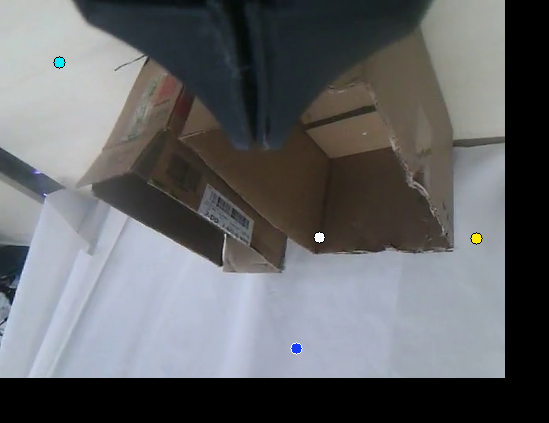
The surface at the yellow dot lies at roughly 564 mm from the camera.
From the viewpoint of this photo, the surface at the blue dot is 624 mm away.
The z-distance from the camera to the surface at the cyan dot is 659 mm.
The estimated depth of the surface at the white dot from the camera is 644 mm.
